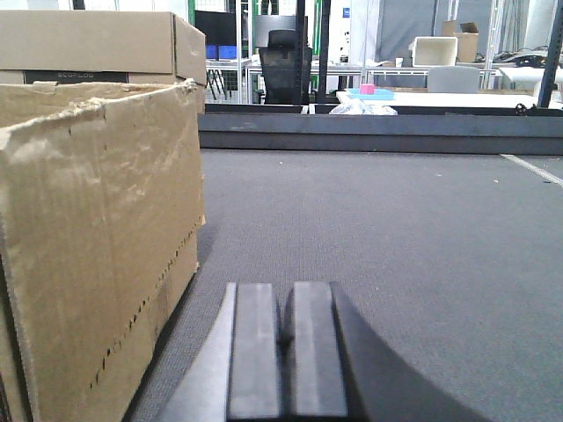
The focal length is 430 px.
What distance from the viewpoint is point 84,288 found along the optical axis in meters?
0.210

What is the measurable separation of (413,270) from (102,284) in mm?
346

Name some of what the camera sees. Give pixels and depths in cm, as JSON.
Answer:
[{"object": "worn carton", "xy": [98, 255], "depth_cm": 22.4}]

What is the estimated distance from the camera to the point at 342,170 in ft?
2.808

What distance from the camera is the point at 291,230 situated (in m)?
0.579

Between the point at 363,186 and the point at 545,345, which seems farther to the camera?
the point at 363,186

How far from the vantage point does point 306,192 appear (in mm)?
731

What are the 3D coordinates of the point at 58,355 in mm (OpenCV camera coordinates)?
(-96, 69, 191)

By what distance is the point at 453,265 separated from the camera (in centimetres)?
49.0

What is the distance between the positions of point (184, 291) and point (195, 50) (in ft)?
2.567

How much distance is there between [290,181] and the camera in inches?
31.13

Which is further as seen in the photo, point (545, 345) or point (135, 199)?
point (545, 345)

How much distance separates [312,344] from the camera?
0.086 m

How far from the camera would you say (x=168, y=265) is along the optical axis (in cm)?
35.1

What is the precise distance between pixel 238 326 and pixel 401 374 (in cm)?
3.4

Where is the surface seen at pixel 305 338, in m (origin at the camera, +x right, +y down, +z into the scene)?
(0.005, 0.028, 0.088)

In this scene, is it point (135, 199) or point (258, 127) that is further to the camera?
point (258, 127)

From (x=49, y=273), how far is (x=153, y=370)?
17.0cm
